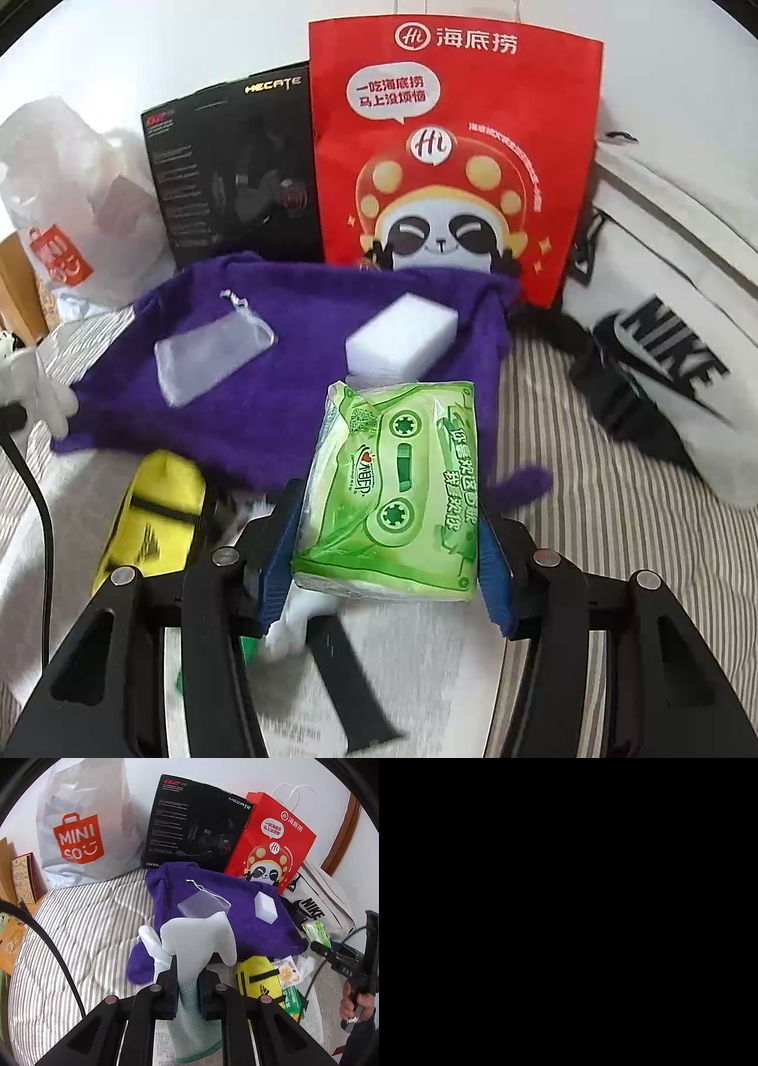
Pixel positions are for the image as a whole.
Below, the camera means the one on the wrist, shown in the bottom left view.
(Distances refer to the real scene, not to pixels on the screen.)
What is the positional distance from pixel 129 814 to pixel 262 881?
376 millimetres

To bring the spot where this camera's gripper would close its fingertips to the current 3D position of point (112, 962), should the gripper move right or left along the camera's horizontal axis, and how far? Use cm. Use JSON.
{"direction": "left", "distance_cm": 10.3}

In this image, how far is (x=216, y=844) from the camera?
30.0cm

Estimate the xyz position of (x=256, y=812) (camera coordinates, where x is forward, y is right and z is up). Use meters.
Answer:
(0.229, 0.155, 0.244)

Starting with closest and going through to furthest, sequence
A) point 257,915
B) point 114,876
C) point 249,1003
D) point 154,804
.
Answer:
point 249,1003 → point 154,804 → point 114,876 → point 257,915

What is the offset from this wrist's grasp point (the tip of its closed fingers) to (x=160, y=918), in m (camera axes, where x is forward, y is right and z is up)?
(0.070, -0.036, 0.040)

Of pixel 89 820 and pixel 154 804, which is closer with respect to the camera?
pixel 89 820

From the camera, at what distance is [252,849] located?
0.30 m

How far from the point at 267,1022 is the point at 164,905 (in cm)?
21.1

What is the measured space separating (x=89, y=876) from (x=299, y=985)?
1.652 ft

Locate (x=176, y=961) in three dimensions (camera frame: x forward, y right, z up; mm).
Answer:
(104, -8, -29)

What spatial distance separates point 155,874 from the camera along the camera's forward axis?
260 millimetres

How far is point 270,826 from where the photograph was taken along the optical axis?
0.822 ft

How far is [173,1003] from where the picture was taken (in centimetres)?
7.0

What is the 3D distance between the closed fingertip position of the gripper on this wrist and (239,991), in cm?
12.6

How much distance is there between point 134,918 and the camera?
0.24m

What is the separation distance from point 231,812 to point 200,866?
0.518ft

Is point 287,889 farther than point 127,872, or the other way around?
point 287,889

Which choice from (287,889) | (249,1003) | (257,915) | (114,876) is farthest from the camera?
(287,889)

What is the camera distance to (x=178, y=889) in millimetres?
305

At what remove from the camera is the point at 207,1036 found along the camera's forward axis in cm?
8.1

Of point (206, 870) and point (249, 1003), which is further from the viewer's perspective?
point (206, 870)

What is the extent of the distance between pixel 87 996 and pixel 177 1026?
136mm

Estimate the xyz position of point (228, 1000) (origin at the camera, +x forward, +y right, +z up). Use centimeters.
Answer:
(6.7, 2.2, -4.1)

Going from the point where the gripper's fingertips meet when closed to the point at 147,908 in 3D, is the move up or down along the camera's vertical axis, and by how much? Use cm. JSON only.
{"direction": "up", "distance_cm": 5.9}

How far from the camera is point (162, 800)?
0.21 metres

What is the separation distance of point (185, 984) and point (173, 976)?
0.042 feet
